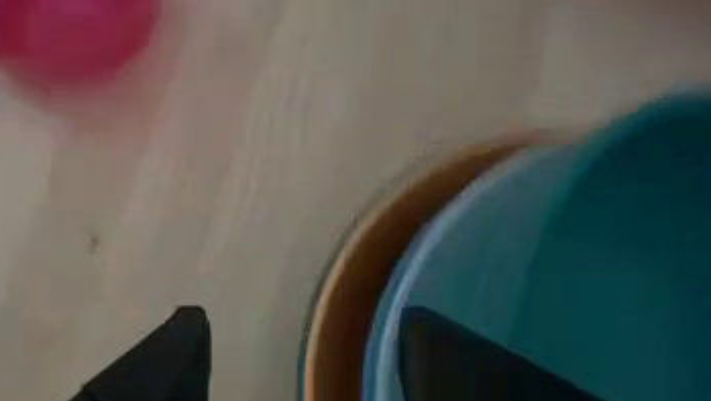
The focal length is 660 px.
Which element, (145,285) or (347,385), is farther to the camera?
(145,285)

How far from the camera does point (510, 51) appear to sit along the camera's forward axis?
331 millimetres

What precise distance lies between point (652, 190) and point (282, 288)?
6.20 inches

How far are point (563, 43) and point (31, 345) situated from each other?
28.7 centimetres

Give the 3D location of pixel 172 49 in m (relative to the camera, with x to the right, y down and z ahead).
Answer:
(-0.093, -0.076, 0.325)

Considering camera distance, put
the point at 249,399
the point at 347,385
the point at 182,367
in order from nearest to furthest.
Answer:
the point at 182,367 < the point at 347,385 < the point at 249,399

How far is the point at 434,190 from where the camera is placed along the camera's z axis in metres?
0.209

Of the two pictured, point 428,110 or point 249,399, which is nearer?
point 249,399

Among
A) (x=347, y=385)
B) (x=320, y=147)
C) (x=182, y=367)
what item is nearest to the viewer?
(x=182, y=367)

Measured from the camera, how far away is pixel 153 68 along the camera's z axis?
0.322m

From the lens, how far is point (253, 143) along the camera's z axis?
314 mm

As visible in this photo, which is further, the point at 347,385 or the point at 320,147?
the point at 320,147

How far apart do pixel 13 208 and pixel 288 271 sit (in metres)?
0.138

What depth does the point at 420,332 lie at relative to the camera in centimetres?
9.9

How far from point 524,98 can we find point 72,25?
227mm

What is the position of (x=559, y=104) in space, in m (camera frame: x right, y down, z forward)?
(0.092, -0.044, 0.325)

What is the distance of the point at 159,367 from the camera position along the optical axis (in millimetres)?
79

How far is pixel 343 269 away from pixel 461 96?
0.491ft

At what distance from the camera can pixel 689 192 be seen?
0.198m

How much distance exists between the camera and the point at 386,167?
0.313m

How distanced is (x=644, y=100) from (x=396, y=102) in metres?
0.113

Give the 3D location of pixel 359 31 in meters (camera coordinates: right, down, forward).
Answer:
(0.000, -0.083, 0.331)

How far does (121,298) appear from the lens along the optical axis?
291mm
